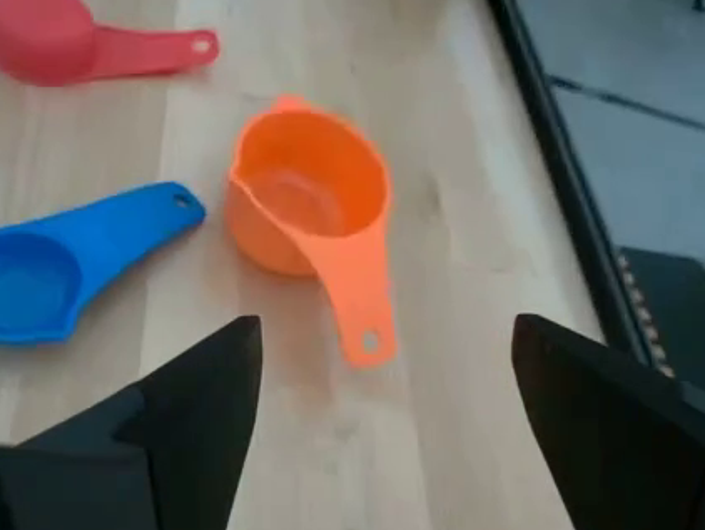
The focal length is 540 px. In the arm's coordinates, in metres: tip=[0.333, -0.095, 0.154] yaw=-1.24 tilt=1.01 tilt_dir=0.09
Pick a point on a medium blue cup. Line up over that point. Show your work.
Medium blue cup: pixel (35, 266)
Spot straight below the gripper: (222, 489)
Offset right in the image ≈ -0.098 m
Offset up in the image ≈ 0.083 m
Image right, in the arm's axes = (cos(yaw), sin(yaw)) = (cos(-1.24), sin(-1.24)) = (0.325, -0.946)
Image up, in the arm's axes = (-sin(yaw), cos(yaw)) = (0.946, 0.325)
Move = offset right × image right + offset up × image up = -0.098 × (0.325, -0.946) + 0.083 × (0.946, 0.325) = (0.047, 0.120) m
Target = tip + move = (0.333, -0.095) + (0.047, 0.120) = (0.380, 0.025) m
Distance to move = √(0.047² + 0.120²) = 0.129 m
Already lined up (within 0.02 m)? 0.129 ≥ 0.02, so no
